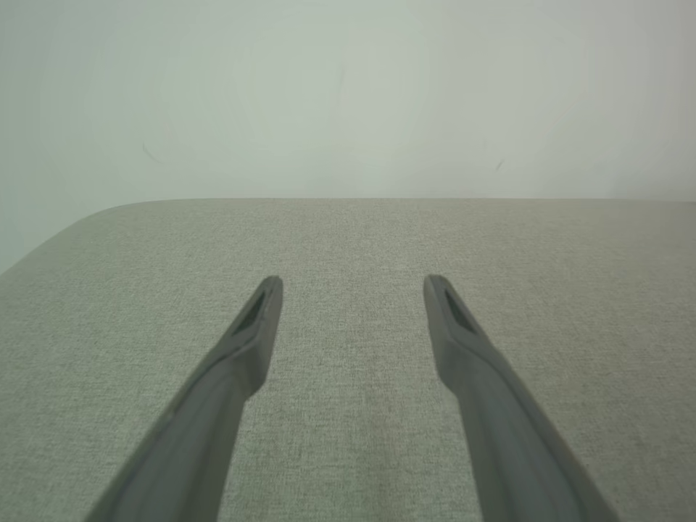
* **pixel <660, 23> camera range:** 0.51 meters.
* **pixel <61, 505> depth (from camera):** 0.15 meters.
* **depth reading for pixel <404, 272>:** 0.29 meters.
